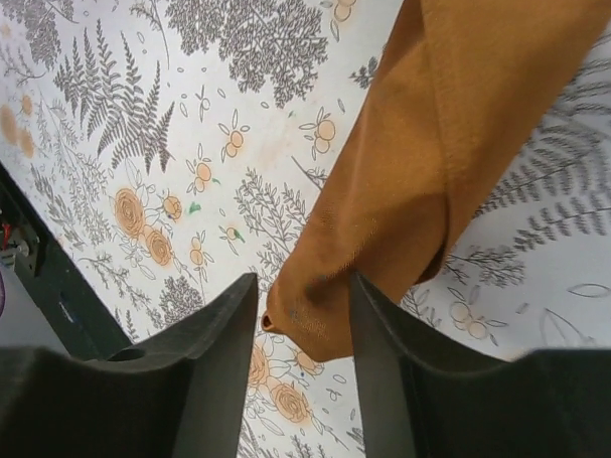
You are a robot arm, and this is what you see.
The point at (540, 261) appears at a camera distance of 15.2cm.
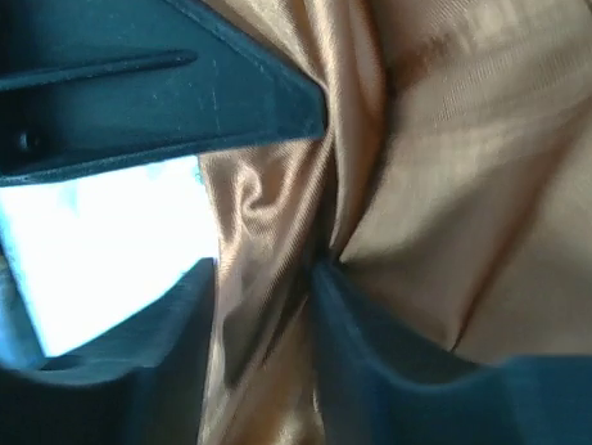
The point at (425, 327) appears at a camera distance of 13.2cm.
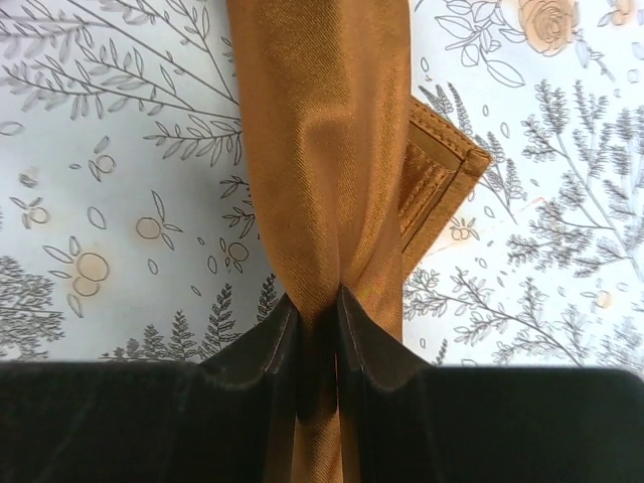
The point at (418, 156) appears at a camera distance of 15.4cm.
